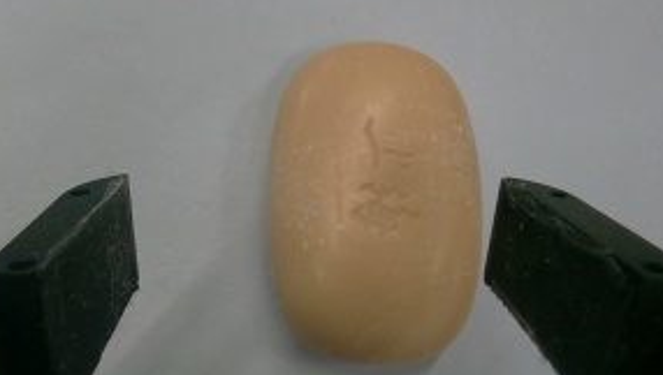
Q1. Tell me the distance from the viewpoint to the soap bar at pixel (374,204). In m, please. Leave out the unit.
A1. 0.130

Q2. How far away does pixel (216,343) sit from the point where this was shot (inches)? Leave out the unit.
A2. 5.4

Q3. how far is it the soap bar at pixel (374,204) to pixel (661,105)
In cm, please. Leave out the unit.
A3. 12.0

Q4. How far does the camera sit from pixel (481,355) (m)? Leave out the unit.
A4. 0.149

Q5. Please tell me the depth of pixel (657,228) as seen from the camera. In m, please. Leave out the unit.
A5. 0.171

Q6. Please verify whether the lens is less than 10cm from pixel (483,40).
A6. No.

